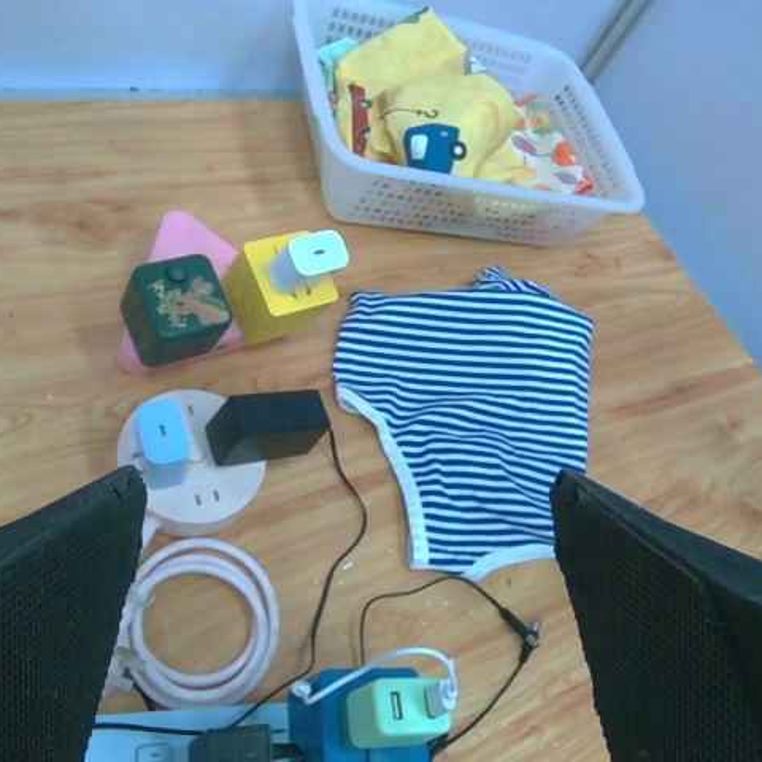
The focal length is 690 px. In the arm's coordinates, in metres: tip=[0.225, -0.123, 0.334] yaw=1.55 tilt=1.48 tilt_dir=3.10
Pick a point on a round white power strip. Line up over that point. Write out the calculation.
Round white power strip: pixel (196, 507)
Going straight down, the gripper lands at: (169, 711)
Offset right in the image ≈ -0.004 m
Offset up in the image ≈ 0.119 m
Image right, in the arm's axes = (cos(yaw), sin(yaw)) = (cos(1.55), sin(1.55)) = (0.021, 1.000)
Image up, in the arm's axes = (-sin(yaw), cos(yaw)) = (-1.000, 0.021)
Move = offset right × image right + offset up × image up = -0.004 × (0.021, 1.000) + 0.119 × (-1.000, 0.021) = (-0.119, -0.002) m
Goal = tip + move = (0.225, -0.123) + (-0.119, -0.002) = (0.106, -0.125) m
Distance to move = √((-0.119)² + (-0.002)²) = 0.119 m
Lined up already (within 0.02 m)? 0.119 ≥ 0.02, so no
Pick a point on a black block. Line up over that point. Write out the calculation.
Black block: pixel (265, 427)
Going straight down, the gripper lands at: (169, 711)
Offset right in the image ≈ 0.027 m
Offset up in the image ≈ 0.159 m
Image right, in the arm's axes = (cos(yaw), sin(yaw)) = (cos(1.55), sin(1.55)) = (0.021, 1.000)
Image up, in the arm's axes = (-sin(yaw), cos(yaw)) = (-1.000, 0.021)
Move = offset right × image right + offset up × image up = 0.027 × (0.021, 1.000) + 0.159 × (-1.000, 0.021) = (-0.158, 0.030) m
Goal = tip + move = (0.225, -0.123) + (-0.158, 0.030) = (0.067, -0.093) m
Distance to move = √((-0.158)² + 0.030²) = 0.161 m
Lined up already (within 0.02 m)? 0.161 ≥ 0.02, so no
